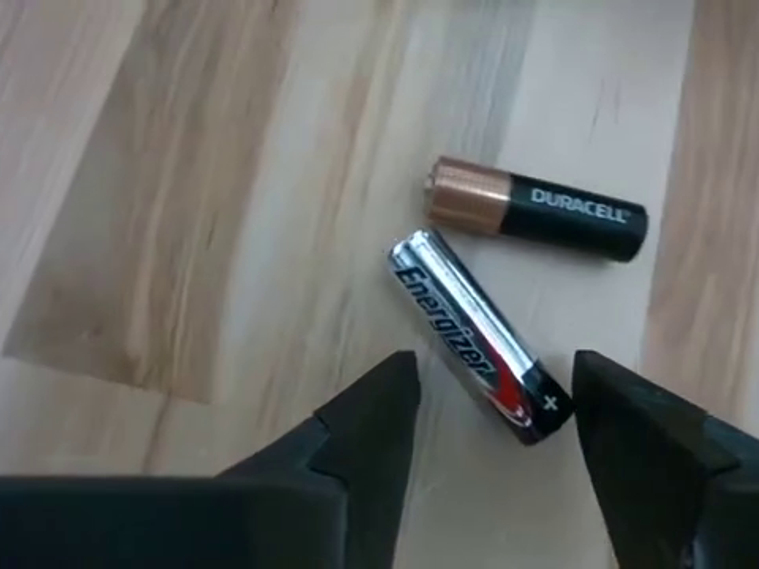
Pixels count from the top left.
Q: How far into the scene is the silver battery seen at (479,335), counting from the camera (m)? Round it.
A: 0.10
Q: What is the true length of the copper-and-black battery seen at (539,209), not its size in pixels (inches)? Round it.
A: 2
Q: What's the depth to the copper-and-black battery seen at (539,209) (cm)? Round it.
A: 11
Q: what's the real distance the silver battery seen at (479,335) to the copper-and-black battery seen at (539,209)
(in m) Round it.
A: 0.03
